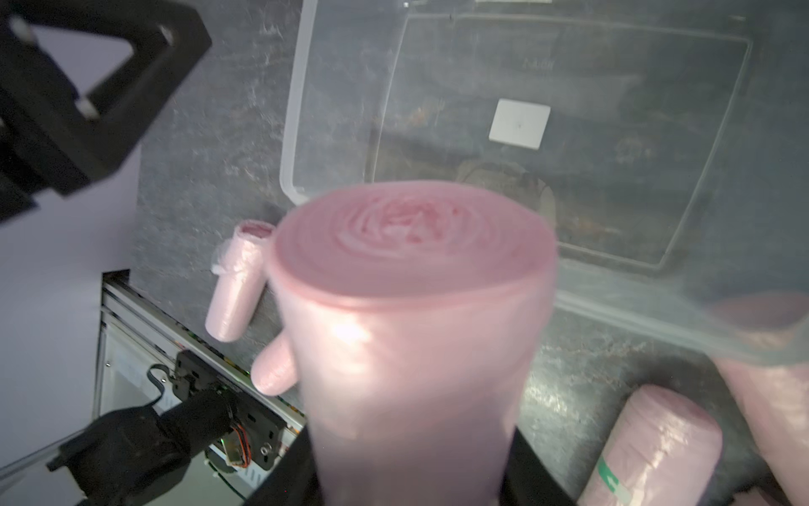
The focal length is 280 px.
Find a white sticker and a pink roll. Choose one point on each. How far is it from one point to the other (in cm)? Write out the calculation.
White sticker: pixel (521, 118), depth ≈ 22.7 cm
Pink roll: pixel (661, 454), depth ≈ 17.6 cm
Gap in the image plane ≈ 22.6 cm
Depth gap = 22.7 - 17.6 = 5.1 cm
Distance = sqrt(gap in the image plane^2 + depth gap^2) = sqrt(22.6^2 + 5.1^2) = 23.2 cm
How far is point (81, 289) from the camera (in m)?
0.45
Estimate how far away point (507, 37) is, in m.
0.23
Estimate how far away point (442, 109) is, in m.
0.25
